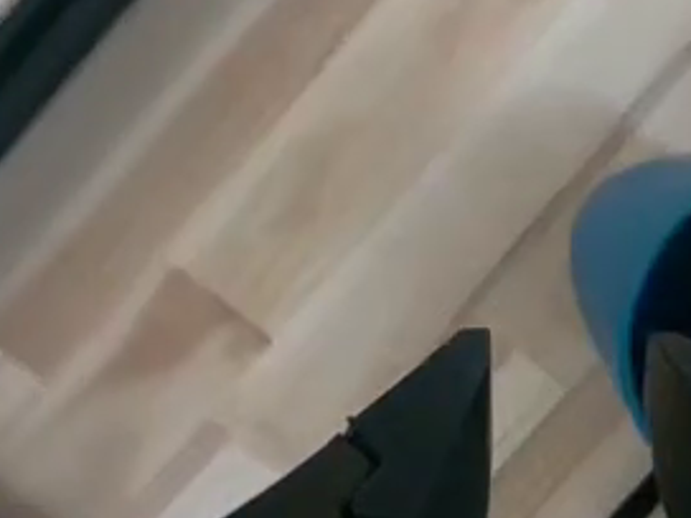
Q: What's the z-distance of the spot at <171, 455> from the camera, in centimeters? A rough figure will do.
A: ~30 centimeters
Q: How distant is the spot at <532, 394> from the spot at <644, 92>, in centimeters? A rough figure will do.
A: ~12 centimeters
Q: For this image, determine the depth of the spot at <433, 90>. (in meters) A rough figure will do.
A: ~0.28 meters
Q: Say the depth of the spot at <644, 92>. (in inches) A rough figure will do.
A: ~11 inches
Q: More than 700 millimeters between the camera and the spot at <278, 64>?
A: no
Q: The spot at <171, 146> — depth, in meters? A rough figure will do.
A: ~0.29 meters
